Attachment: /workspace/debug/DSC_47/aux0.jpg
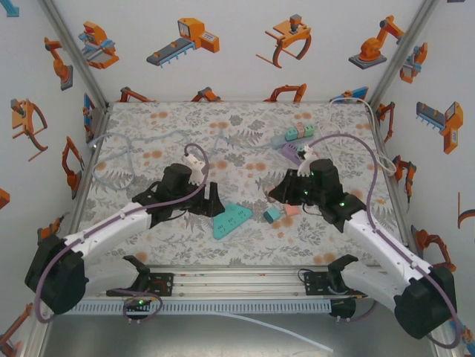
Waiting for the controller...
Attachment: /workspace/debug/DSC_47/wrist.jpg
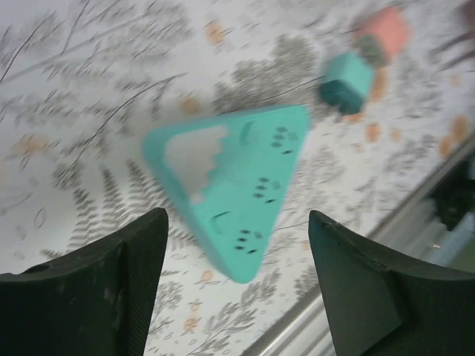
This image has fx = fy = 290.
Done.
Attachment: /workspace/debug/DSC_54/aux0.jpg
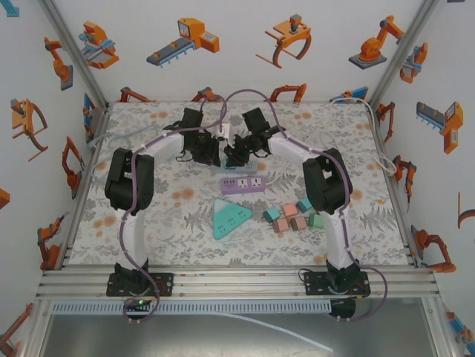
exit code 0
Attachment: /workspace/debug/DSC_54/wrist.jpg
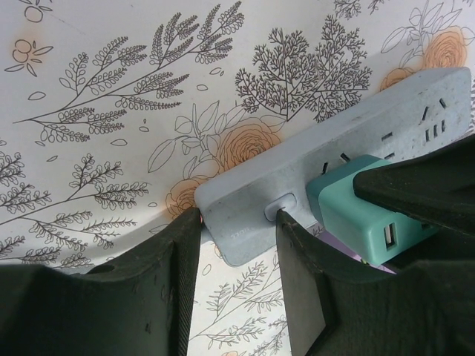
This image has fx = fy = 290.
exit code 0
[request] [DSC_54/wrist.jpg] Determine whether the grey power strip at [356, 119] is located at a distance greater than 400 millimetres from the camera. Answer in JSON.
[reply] {"estimate": false}
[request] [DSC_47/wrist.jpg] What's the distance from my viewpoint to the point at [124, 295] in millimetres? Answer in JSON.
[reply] {"estimate_mm": 94}
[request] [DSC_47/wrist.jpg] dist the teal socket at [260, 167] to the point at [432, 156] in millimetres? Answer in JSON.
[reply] {"estimate_mm": 287}
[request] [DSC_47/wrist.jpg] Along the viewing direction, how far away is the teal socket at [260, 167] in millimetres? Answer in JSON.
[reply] {"estimate_mm": 219}
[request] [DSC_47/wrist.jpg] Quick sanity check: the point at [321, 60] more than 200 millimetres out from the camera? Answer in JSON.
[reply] {"estimate": true}
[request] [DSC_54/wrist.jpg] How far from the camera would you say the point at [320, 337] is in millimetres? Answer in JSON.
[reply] {"estimate_mm": 69}
